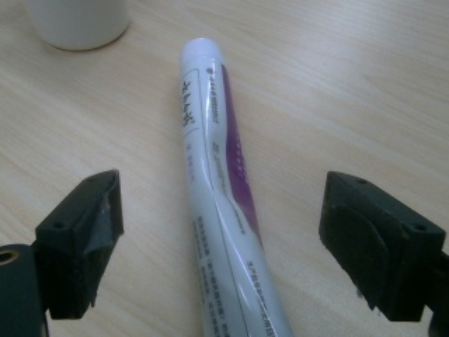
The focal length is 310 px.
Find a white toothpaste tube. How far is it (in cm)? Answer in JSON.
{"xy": [242, 306], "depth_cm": 9.8}
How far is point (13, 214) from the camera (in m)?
0.150
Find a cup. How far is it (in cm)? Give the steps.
Pixel: (79, 24)
Opposite edges: (34, 25), (126, 25)
Apparent span = 126 - 34 = 92 px
Real span ≈ 6.3 cm
Depth = focal length × real span / apparent span = 310 × 6.3 / 92 = 21.2 cm
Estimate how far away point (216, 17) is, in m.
0.245
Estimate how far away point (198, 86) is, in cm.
15.5
